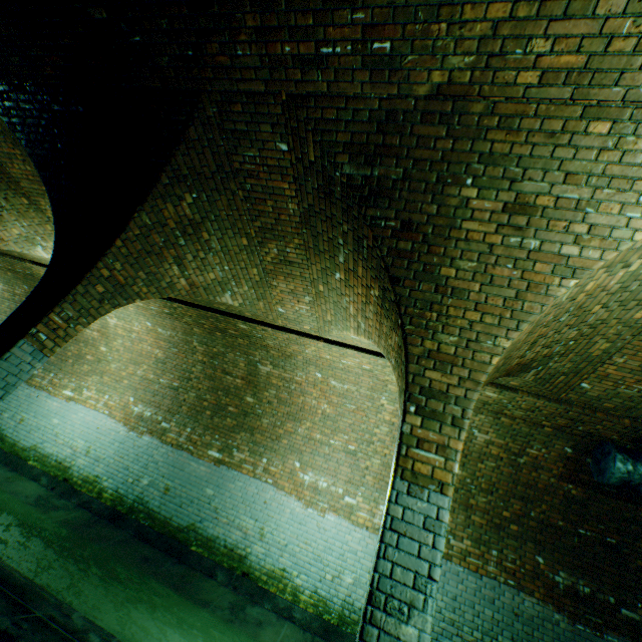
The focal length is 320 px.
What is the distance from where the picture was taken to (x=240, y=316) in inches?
271

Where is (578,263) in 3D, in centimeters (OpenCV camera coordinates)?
(226, -51, 282)

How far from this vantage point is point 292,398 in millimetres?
7805

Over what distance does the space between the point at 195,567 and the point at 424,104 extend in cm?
839

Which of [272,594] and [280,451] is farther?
[280,451]

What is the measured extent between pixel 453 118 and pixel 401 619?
380 cm

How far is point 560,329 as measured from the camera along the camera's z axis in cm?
362

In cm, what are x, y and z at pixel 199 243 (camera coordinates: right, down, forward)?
(-187, -119, 492)

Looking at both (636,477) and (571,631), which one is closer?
(636,477)

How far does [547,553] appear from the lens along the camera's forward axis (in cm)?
605

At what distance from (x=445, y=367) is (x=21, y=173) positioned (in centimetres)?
774

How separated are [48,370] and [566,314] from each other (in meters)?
12.6

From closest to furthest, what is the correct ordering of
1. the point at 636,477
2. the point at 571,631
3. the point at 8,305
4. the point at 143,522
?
the point at 636,477
the point at 571,631
the point at 143,522
the point at 8,305

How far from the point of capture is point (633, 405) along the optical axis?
15.4 feet

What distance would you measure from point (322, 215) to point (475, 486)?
20.5 ft

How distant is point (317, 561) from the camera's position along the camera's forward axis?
636 centimetres

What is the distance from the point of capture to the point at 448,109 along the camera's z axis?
2.72m

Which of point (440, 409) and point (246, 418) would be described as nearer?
point (440, 409)

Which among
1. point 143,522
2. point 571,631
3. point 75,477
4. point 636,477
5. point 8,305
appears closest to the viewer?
point 636,477

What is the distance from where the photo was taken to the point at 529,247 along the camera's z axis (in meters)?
2.92

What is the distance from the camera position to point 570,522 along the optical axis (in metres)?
6.13

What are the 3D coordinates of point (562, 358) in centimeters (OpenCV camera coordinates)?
(320, 50, 426)

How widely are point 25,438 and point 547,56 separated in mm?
12307
